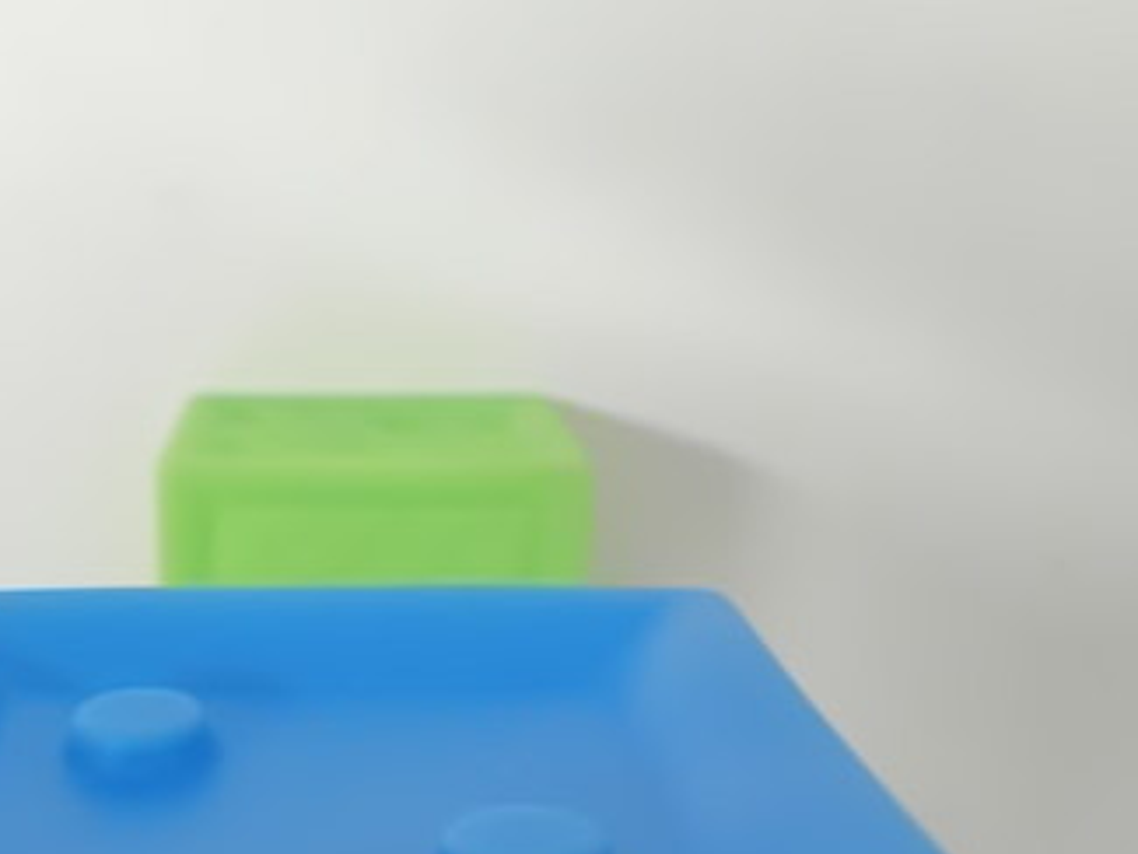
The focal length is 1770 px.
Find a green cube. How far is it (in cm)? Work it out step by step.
Location: (460, 488)
Opposite edges: (162, 490), (590, 490)
Size in the image = 590 - 162 = 428 px
Actual size: about 5.2 cm
Distance from the camera = focal length * actual size / size in the image = 1770 * 5.2 / 428 = 21.5 cm
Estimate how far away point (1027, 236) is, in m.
0.259
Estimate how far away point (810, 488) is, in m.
0.269
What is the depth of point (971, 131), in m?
0.254
